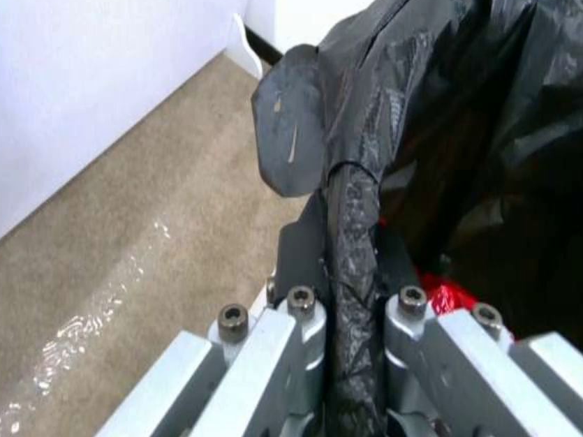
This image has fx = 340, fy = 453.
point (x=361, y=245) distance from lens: 0.100 m
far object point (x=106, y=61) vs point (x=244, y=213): point (x=244, y=213)
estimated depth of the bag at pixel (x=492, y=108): 0.171 m
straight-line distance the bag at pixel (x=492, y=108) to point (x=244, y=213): 0.663 m
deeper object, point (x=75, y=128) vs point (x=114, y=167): point (x=114, y=167)
